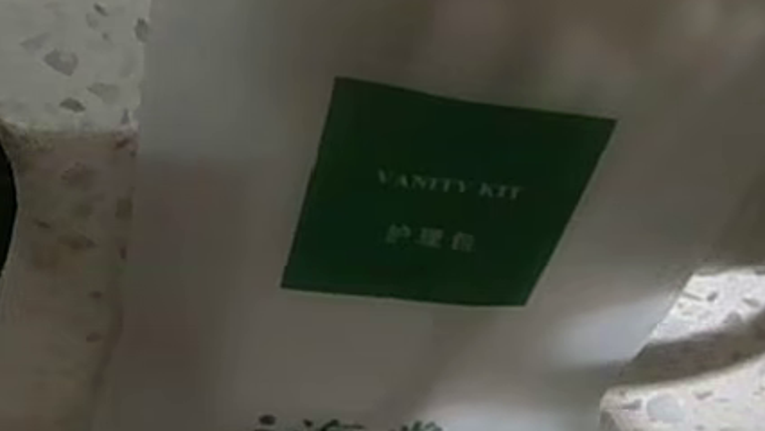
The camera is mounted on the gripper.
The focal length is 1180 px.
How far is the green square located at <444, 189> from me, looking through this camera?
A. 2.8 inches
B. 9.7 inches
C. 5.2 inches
C
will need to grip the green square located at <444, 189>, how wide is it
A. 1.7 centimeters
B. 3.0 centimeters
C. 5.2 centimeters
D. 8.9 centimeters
B
